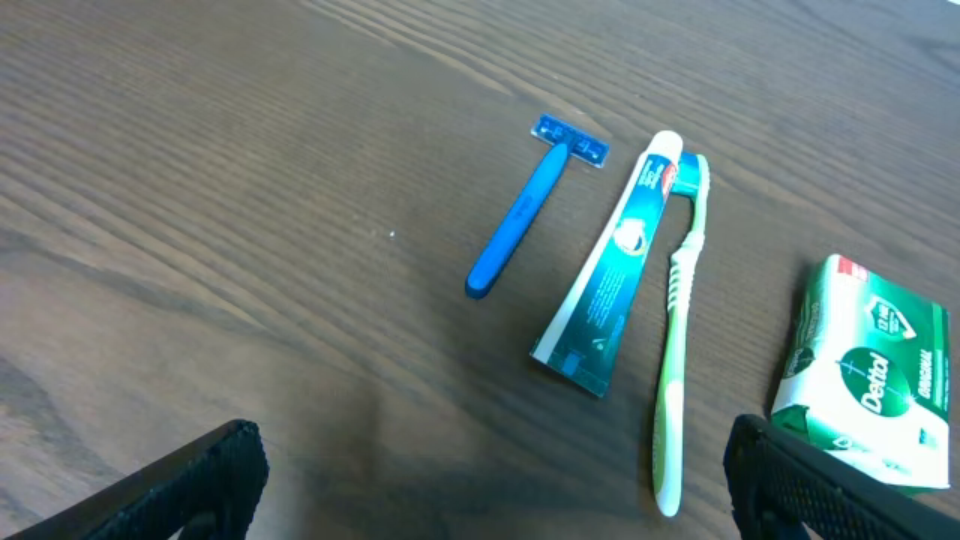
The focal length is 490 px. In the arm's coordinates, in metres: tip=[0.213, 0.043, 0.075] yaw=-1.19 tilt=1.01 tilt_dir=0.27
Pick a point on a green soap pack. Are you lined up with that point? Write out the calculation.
Green soap pack: pixel (861, 402)
Going straight down, the gripper lands at: (437, 497)
Gap right in the picture ≈ 0.155 m
Gap up in the picture ≈ 0.033 m
Picture right, in the arm's axes = (cos(yaw), sin(yaw)) = (cos(-1.19), sin(-1.19)) = (0.372, -0.928)
Picture up, in the arm's axes = (-sin(yaw), cos(yaw)) = (0.928, 0.372)
Move = gap right × picture right + gap up × picture up = 0.155 × (0.372, -0.928) + 0.033 × (0.928, 0.372) = (0.088, -0.132) m
Goal = tip + move = (0.213, 0.043) + (0.088, -0.132) = (0.301, -0.089) m
Distance to move = √(0.088² + (-0.132)²) = 0.159 m
Lined up (within 0.02 m)? 0.159 ≥ 0.02, so no
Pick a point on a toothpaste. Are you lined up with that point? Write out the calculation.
Toothpaste: pixel (578, 345)
Going straight down, the gripper lands at: (437, 497)
Gap right in the picture ≈ 0.053 m
Gap up in the picture ≈ 0.057 m
Picture right, in the arm's axes = (cos(yaw), sin(yaw)) = (cos(-1.19), sin(-1.19)) = (0.372, -0.928)
Picture up, in the arm's axes = (-sin(yaw), cos(yaw)) = (0.928, 0.372)
Move = gap right × picture right + gap up × picture up = 0.053 × (0.372, -0.928) + 0.057 × (0.928, 0.372) = (0.073, -0.028) m
Goal = tip + move = (0.213, 0.043) + (0.073, -0.028) = (0.286, 0.015) m
Distance to move = √(0.073² + (-0.028)²) = 0.078 m
Lined up (within 0.02 m)? 0.078 ≥ 0.02, so no
